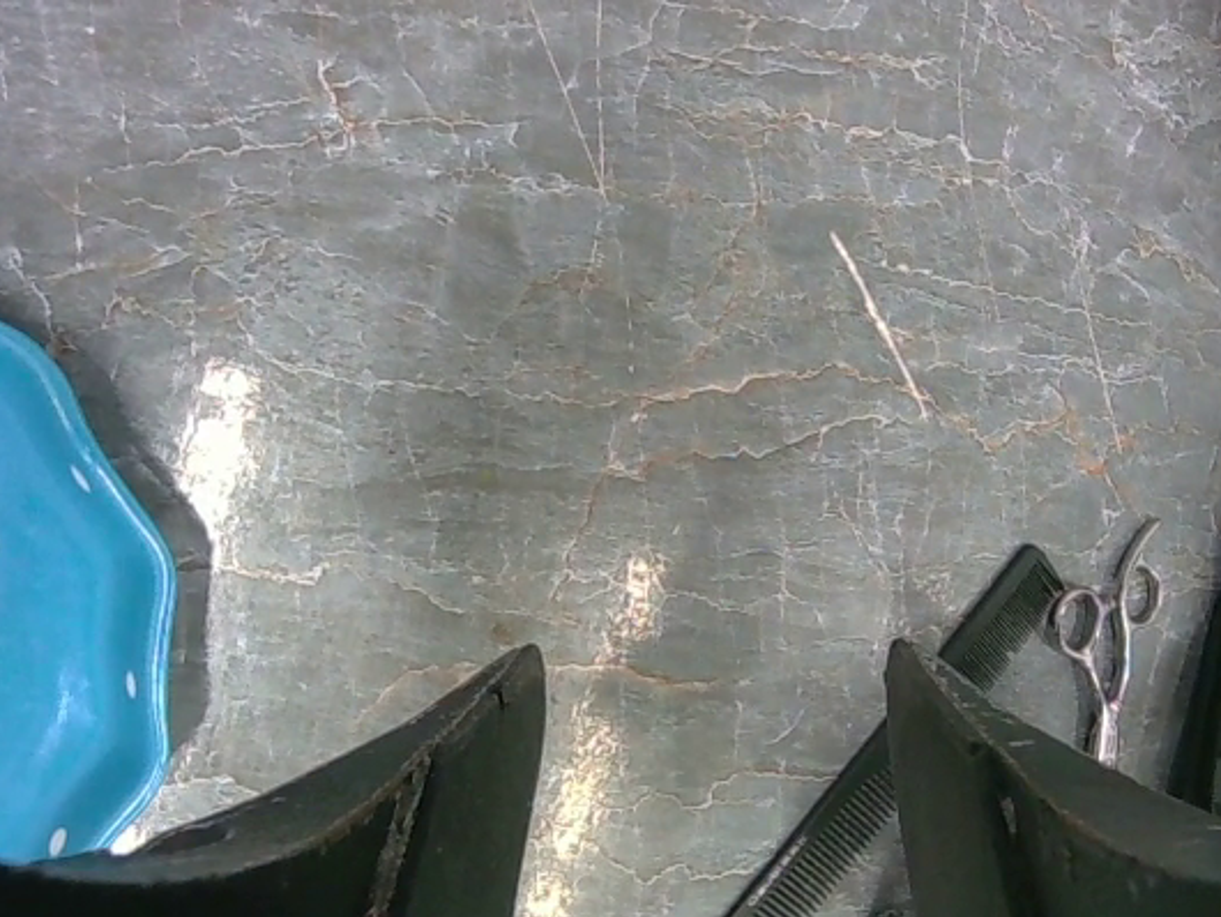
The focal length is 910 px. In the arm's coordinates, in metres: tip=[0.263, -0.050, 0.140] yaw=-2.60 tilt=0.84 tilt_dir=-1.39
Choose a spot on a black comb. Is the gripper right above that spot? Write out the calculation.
Black comb: pixel (853, 812)
Spot straight below the gripper: (560, 573)
Gap right in the picture: about 0.102 m
Gap up in the picture: about -0.092 m
Picture right, in the arm's axes = (cos(yaw), sin(yaw)) = (cos(-2.60), sin(-2.60)) = (-0.857, -0.516)
Picture up, in the arm's axes = (-sin(yaw), cos(yaw)) = (0.516, -0.857)
Move = gap right * picture right + gap up * picture up = 0.102 * (-0.857, -0.516) + (-0.092) * (0.516, -0.857) = (-0.135, 0.026) m
Goal = tip + move = (0.263, -0.050) + (-0.135, 0.026) = (0.128, -0.024) m
Length of the move = sqrt((-0.135)^2 + 0.026^2) = 0.137 m
Lined up (within 0.02 m)? 0.137 >= 0.02, so no
